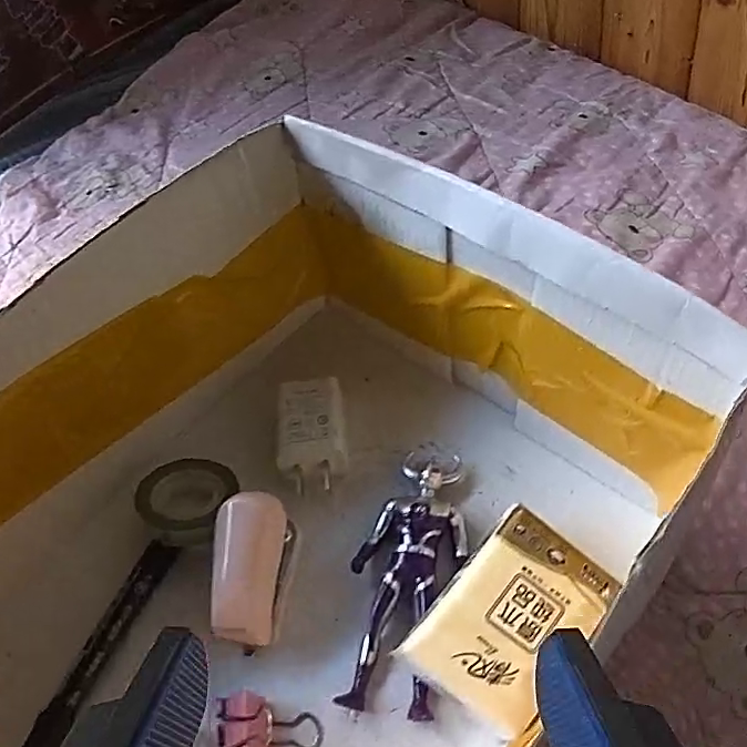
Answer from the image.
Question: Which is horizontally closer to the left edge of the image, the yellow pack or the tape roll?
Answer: the tape roll

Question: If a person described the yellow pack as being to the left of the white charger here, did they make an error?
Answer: yes

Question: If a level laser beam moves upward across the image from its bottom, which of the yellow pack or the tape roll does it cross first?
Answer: the yellow pack

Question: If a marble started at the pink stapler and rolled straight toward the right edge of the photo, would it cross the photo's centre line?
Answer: yes

